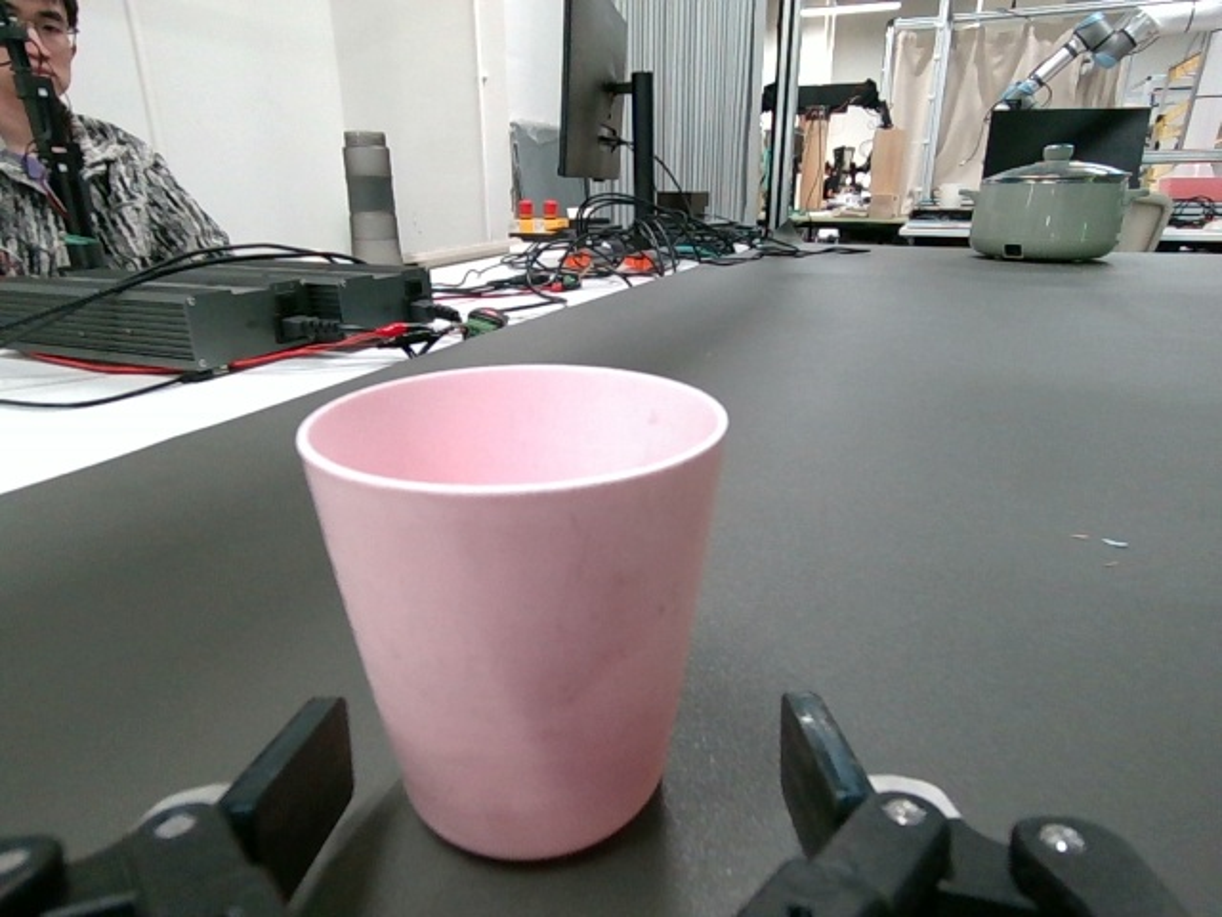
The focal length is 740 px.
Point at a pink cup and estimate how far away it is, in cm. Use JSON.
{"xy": [516, 514], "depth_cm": 10.4}
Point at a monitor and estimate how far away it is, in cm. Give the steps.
Position in the image: (1104, 134)
Endpoints: (987, 137), (1143, 147)
Apparent span = √((1143 - 987)² + (147 - 137)²) = 156 px
Actual span ≈ 55.2 cm
Depth = focal length × actual span / apparent span = 740 × 55.2 / 156 = 261.8 cm
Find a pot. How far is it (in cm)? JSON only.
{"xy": [1054, 209], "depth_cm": 124.8}
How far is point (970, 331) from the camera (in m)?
0.676
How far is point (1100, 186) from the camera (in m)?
1.228
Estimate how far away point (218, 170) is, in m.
2.299
